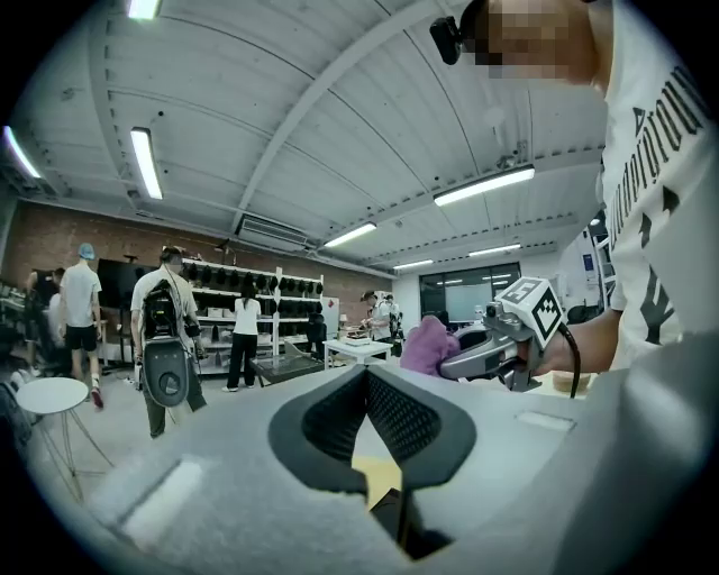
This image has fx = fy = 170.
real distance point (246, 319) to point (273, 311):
0.68 metres
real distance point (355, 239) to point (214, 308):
3.21 metres
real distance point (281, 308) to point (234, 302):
0.84 metres
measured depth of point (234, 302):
2.44 metres
